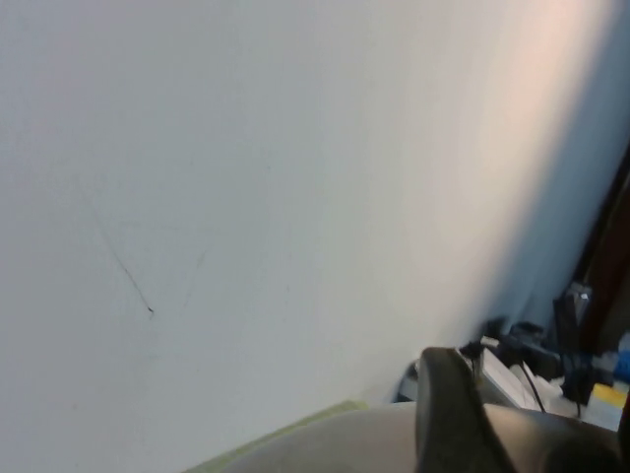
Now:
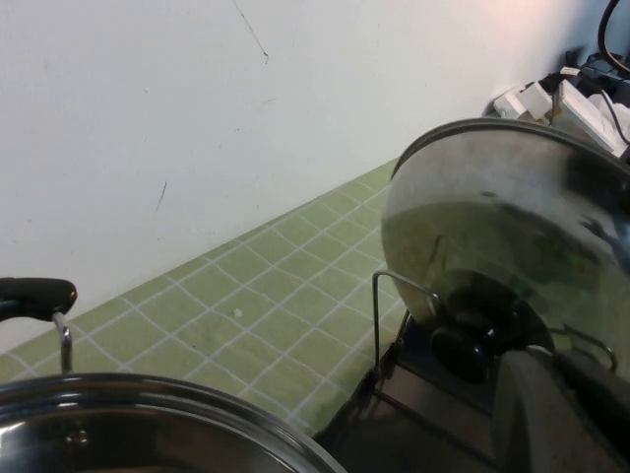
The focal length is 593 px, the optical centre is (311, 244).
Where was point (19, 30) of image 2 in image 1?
out of view
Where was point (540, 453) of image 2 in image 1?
on the gripper
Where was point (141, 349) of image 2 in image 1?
out of view
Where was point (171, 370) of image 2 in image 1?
out of view
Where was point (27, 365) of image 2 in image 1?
out of view
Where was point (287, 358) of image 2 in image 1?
out of view
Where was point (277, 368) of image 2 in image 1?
out of view
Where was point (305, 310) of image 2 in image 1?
out of view
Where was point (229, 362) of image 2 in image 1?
out of view
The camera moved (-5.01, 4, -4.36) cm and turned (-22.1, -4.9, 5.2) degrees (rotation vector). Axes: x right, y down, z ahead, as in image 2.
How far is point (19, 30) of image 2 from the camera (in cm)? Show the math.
Same point in image 1: out of view, so can't triangulate
Depth ≈ 32.8 cm
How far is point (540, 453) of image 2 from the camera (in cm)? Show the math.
Same point in image 1: it moves with the camera, so can't triangulate
Depth ≈ 7.7 cm
